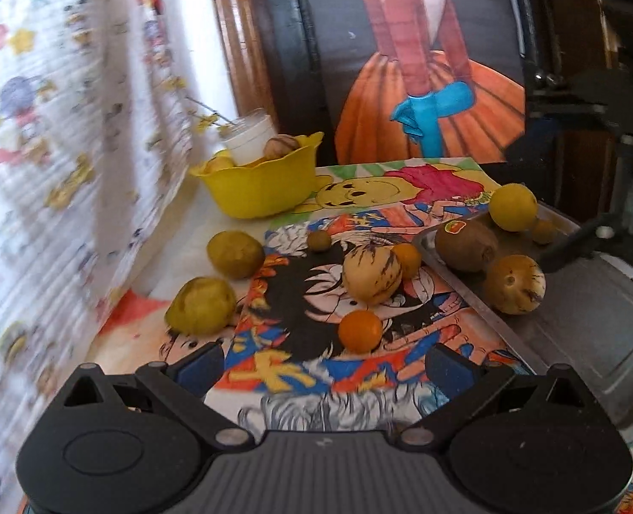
The camera's distance to the metal tray at (x=585, y=334) comes out to 176 millimeters.
The camera's distance to the white cup at (x=252, y=137) is greater than its distance to the speckled fruit at (x=515, y=283) by 217 millimeters.
From where the picture was taken, the cartoon-print table cover at (x=278, y=378) is about 213 millimeters away.
The orange cushion at (x=368, y=115) sits deeper in the scene than the kiwi at (x=466, y=245), by 509 millimeters.
When the tiny brown fruit at (x=318, y=240) and the striped melon at (x=371, y=273) are compared by camera distance, the farther is the tiny brown fruit.
Between the yellow citrus at (x=512, y=207) and the yellow bowl at (x=260, y=184), the one more in the foreground is the yellow citrus.
Along the camera's viewing axis, the printed curtain at (x=67, y=144) is 193 millimeters out.
Seen from the camera, of point (x=288, y=76) and point (x=381, y=325) the further one is point (x=288, y=76).
